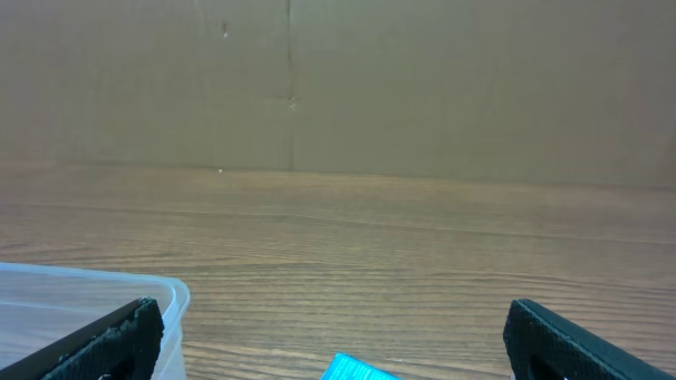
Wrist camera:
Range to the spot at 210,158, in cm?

64.2 centimeters

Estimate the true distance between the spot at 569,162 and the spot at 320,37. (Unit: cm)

45.7 centimeters

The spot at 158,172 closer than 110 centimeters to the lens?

yes

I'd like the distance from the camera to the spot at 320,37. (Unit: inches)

21.5 inches

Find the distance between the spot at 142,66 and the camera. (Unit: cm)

57.8 centimeters

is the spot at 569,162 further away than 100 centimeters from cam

no

